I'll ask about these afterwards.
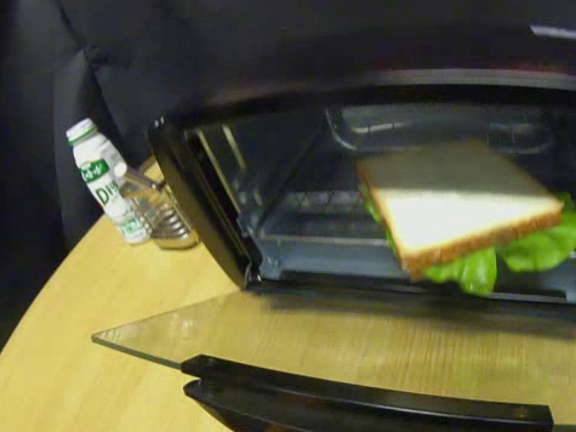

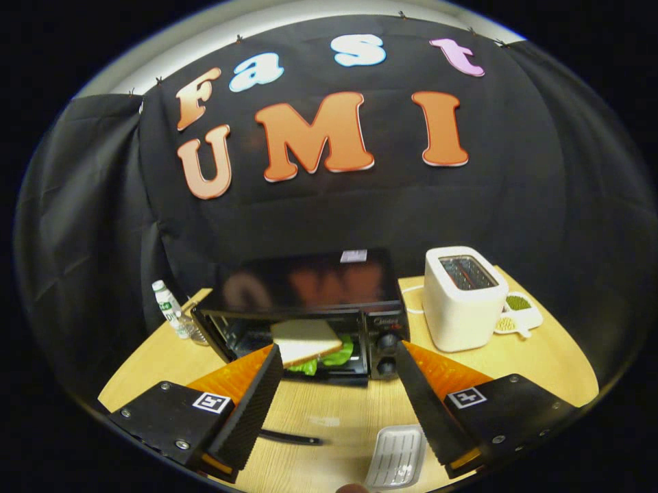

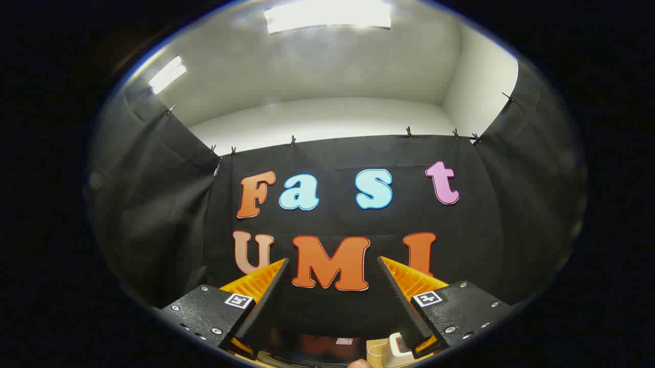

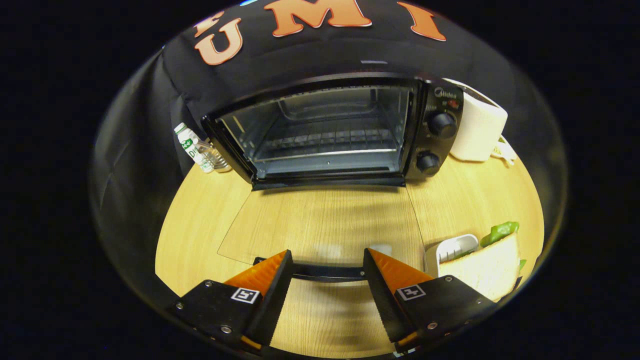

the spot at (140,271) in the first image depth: 44.3 centimetres
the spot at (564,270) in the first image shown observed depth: 21.2 centimetres
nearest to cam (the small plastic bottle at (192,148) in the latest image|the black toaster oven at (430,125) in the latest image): the black toaster oven
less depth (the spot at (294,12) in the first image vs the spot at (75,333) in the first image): the spot at (75,333) in the first image
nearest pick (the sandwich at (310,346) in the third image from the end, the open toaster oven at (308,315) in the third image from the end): the open toaster oven
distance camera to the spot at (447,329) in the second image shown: 30.7 centimetres
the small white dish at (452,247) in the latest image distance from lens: 14.5 centimetres
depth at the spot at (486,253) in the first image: 18.8 centimetres
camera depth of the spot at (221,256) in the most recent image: 23.4 centimetres
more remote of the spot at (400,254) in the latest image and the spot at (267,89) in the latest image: the spot at (400,254) in the latest image
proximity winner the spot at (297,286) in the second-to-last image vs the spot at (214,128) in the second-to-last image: the spot at (297,286) in the second-to-last image
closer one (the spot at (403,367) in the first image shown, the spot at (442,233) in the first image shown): the spot at (442,233) in the first image shown
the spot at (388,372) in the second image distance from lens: 25.5 centimetres
